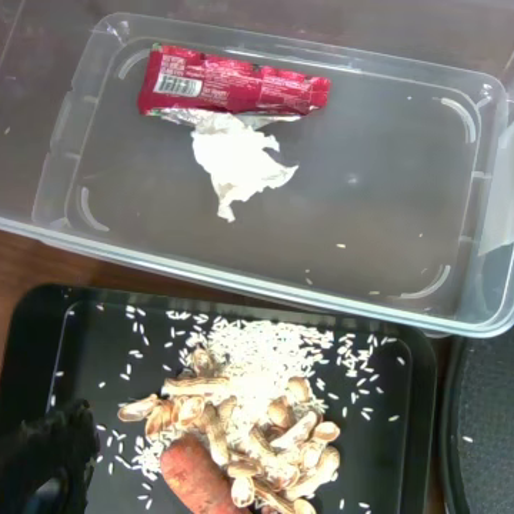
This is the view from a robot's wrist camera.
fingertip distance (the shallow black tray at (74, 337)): 11.8 inches.
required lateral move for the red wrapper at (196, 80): Left.
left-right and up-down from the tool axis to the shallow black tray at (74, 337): Left 7.1 inches, down 5.0 inches.
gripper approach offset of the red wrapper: 11.7 inches.
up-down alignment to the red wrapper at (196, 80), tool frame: Up 1.5 inches.
